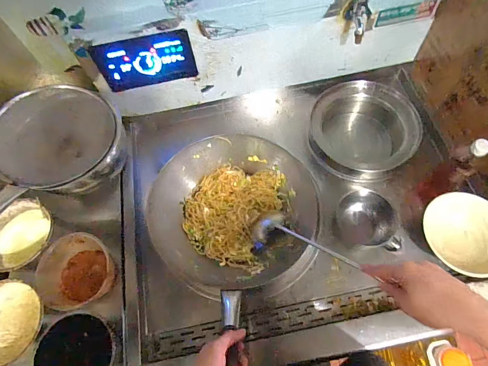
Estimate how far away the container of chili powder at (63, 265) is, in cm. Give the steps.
Opposite edges: (34, 273), (116, 272)
Physical span ≈ 20.0 cm
Apparent span = sqrt((116 - 34)^2 + (273 - 272)^2) = 82 px
Focal length ≈ 310 px
Distance = focal length * physical span / apparent span = 310 * 20.0 / 82 = 75.6 cm
